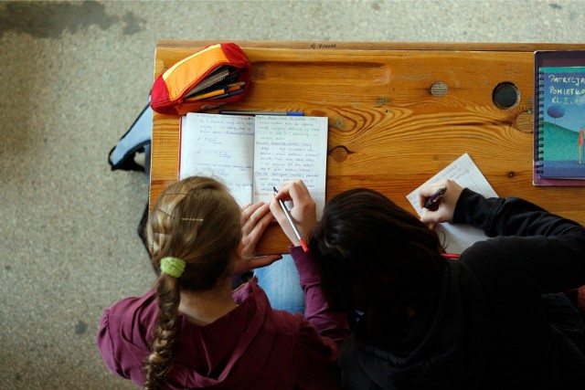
- Tell me how far it is between the pen in hand at (292, 222) and the blue pen at (262, 113). No need to be exact. Write numbers in words.
- Twenty-three centimetres
- How much does the pen in hand at (292, 222) measure along its longest side? No need to be exact. Write numbers in words.
- Fourteen centimetres
- What would a ruler say the open notebook at (256, 152) is, lengthwise? No need to be exact. Write numbers in words.
- Twenty-nine centimetres
- Find the depth of the blue pen at (262, 113). No need to be exact. Write numbers in words.
- One hundred fifty-nine centimetres
- Whats the length of the blue pen at (262, 113)
No need to be exact. Write numbers in words.
- Seventeen centimetres
